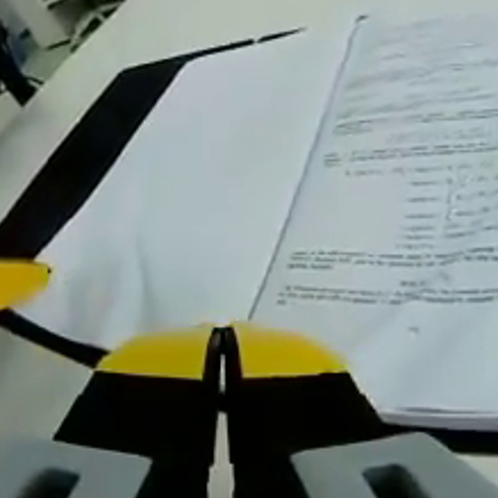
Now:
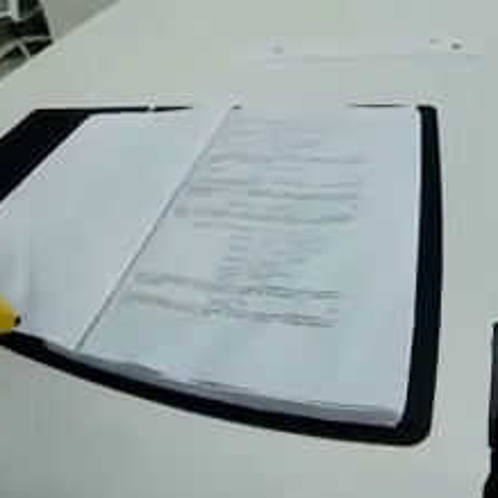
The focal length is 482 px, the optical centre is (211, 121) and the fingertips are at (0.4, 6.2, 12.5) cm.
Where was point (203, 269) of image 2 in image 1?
[381, 236]
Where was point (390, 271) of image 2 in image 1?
out of view
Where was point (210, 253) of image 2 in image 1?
[385, 212]
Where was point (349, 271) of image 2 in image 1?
out of view
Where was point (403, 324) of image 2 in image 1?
out of view
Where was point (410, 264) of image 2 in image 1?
out of view
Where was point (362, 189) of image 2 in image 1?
out of view
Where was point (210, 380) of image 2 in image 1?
[423, 405]
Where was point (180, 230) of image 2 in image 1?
[336, 186]
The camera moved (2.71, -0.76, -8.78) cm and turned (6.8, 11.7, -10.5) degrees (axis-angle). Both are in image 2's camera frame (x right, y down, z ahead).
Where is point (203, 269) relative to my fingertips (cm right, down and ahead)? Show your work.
Same point in image 1: (381, 236)
Lens distortion: too large to triangulate
Estimated depth ~ 29.3 cm
Right of the camera ~ -0.5 cm
Down from the camera ~ 9.3 cm
Offset = (right, down, depth) - fingertips = (-0.5, 9.3, 29.3) - (0.4, 6.2, 12.5) = (-0.9, 3.1, 16.8) cm
Would closing now pinch that exact spot? no
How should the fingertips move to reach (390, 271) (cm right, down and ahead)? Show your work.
Same point in image 1: out of view, so can't triangulate
Estimated depth ~ 25.7 cm
Right of the camera ~ 10.4 cm
Down from the camera ~ 8.7 cm
Offset = (right, down, depth) - fingertips = (10.4, 8.7, 25.7) - (0.4, 6.2, 12.5) = (10.0, 2.5, 13.2) cm
Would closing now pinch that exact spot? no
